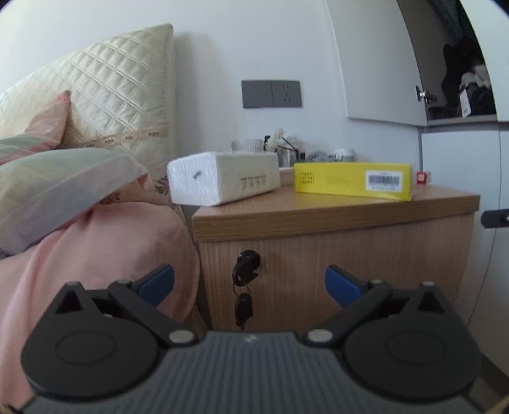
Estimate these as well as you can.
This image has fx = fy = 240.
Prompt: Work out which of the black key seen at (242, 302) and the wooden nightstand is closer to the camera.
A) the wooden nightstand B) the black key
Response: B

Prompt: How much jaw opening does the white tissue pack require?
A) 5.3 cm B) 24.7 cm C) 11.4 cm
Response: A

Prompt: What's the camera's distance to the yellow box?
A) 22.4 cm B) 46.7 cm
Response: A

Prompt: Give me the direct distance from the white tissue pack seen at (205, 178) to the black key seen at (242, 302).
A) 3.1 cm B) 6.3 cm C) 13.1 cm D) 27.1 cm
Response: C

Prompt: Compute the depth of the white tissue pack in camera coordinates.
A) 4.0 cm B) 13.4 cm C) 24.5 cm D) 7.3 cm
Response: C

